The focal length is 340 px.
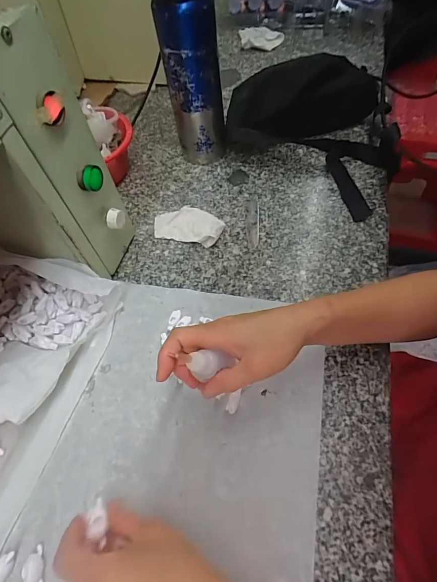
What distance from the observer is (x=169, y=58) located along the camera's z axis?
46.5 cm

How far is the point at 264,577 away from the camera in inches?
11.63

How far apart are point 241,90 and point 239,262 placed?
0.32 meters

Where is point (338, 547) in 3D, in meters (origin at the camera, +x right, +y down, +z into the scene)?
(0.106, 0.228, 0.302)

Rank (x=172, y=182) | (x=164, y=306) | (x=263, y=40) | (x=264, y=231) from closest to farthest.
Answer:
(x=164, y=306), (x=264, y=231), (x=172, y=182), (x=263, y=40)

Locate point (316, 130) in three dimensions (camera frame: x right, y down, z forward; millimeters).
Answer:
(170, -279, 596)

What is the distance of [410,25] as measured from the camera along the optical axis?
101.8cm

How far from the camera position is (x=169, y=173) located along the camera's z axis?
0.60 metres

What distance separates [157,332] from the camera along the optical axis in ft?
1.41

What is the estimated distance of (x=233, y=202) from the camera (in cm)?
54.5

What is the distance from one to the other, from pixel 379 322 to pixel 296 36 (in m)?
0.81

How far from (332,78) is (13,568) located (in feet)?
2.47

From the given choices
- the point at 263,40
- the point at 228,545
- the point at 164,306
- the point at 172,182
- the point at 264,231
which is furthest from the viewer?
the point at 263,40

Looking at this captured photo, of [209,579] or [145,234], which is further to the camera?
[145,234]

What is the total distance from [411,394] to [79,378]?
0.42 meters

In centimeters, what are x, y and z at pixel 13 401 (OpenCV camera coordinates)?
(-21.5, 11.5, 35.7)

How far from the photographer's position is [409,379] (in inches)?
18.67

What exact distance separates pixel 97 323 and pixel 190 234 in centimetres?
18.2

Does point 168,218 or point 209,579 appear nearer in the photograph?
point 209,579

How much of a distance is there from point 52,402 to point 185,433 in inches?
6.13

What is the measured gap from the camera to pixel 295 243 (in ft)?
1.60

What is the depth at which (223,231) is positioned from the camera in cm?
51.1

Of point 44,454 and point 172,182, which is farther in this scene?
point 172,182
